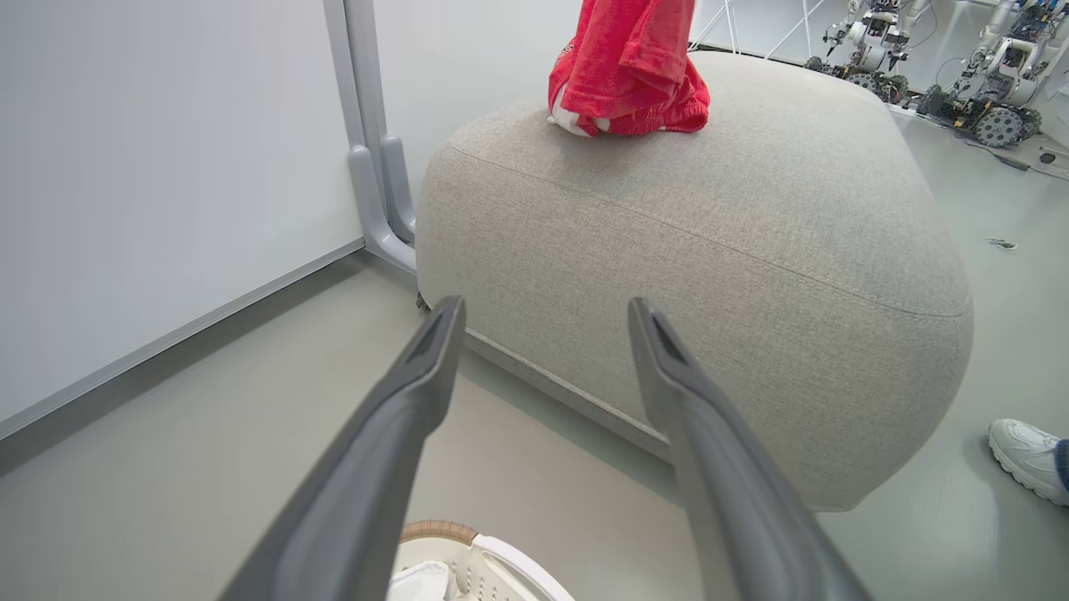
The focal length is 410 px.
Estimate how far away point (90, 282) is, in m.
0.44
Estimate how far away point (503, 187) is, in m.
0.42
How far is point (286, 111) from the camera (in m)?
0.55
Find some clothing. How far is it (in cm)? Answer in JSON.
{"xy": [626, 66], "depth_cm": 35.6}
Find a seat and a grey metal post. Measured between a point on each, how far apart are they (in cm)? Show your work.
Seat: pixel (710, 249), depth ≈ 34.5 cm
Grey metal post: pixel (382, 166), depth ≈ 72.5 cm
Difference in the image plane ≈ 47.7 cm
Depth difference = 72.5 − 34.5 = 38.0 cm
Total distance = √(difference in the image plane² + depth difference²) = √(47.7² + 38.0²) = 61.0 cm
